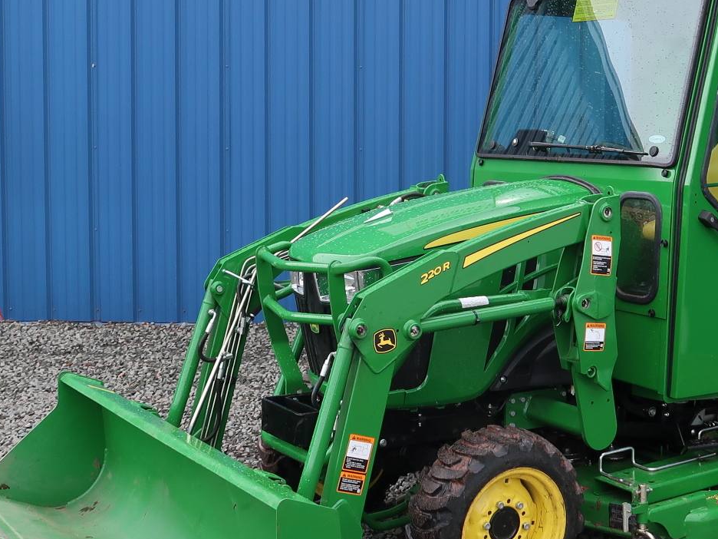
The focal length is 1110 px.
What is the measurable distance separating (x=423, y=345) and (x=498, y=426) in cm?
35

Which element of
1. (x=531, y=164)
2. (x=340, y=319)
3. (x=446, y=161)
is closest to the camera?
(x=340, y=319)

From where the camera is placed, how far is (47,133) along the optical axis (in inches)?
306

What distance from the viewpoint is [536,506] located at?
3.48 metres

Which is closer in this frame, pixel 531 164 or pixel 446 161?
pixel 531 164

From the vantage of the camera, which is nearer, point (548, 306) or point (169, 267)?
point (548, 306)

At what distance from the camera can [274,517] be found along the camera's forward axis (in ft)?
9.61

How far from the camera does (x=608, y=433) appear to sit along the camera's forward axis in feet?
12.3

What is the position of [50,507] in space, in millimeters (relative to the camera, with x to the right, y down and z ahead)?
(-1069, 817, 4010)

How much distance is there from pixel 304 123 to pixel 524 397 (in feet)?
13.6

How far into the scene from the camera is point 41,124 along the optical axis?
7769 millimetres

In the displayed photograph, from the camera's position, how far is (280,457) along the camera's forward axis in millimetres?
3957

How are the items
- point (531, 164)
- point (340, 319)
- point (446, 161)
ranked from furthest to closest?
point (446, 161), point (531, 164), point (340, 319)

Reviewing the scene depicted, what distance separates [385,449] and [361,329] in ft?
2.20

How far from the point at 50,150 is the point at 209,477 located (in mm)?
4968

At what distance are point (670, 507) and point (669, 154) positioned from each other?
1145 mm

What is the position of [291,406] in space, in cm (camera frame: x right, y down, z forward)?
(-22, 45, 373)

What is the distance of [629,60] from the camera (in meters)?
3.89

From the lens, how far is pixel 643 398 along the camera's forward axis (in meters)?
3.89

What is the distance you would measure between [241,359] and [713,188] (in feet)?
5.64

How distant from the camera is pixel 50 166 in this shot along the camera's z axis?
7.81 meters

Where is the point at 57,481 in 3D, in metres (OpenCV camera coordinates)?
(-1.06, 0.73, 4.04)

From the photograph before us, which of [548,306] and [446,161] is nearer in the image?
[548,306]
